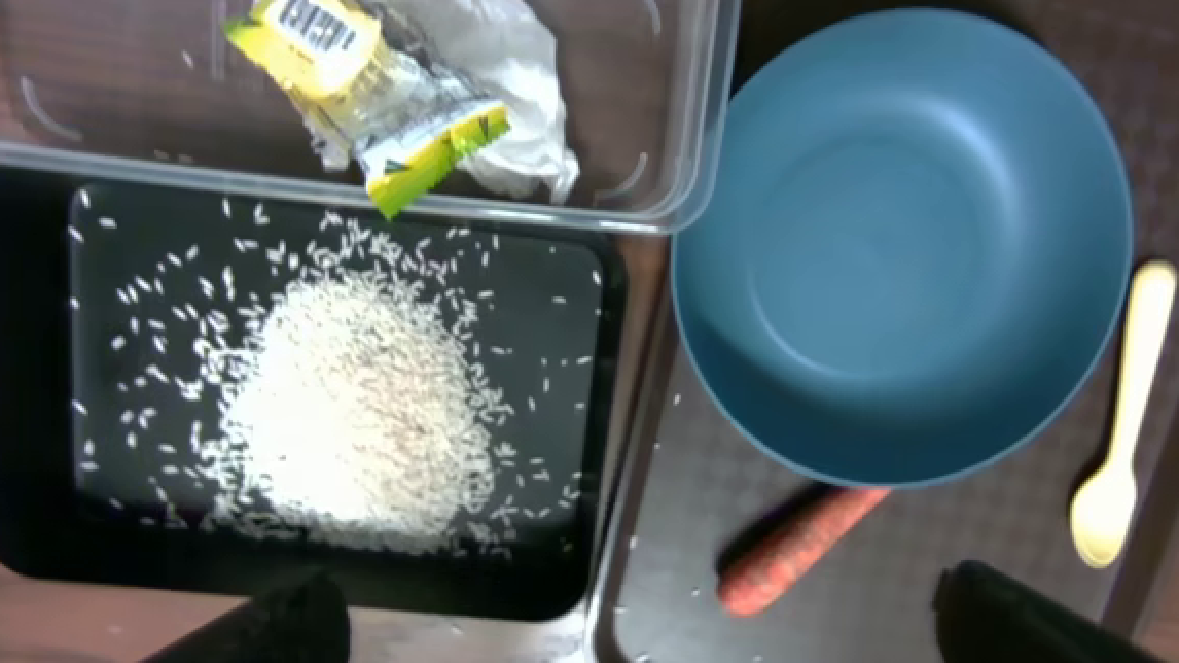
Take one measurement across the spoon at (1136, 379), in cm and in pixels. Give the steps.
Real size ≈ 16.4 cm
Endpoints: (1087, 563), (1168, 263)
Apparent size = √((1168 − 1087)² + (563 − 263)²) = 311 px
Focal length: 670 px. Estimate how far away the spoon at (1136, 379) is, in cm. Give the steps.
Distance = focal length × real size / apparent size = 670 × 16.4 / 311 = 35.3 cm
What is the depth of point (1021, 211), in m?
0.32
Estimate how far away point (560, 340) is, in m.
0.33
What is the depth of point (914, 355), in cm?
34.1
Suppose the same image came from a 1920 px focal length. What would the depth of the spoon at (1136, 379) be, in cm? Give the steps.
Distance = focal length × real size / apparent size = 1920 × 16.4 / 311 = 101.2 cm
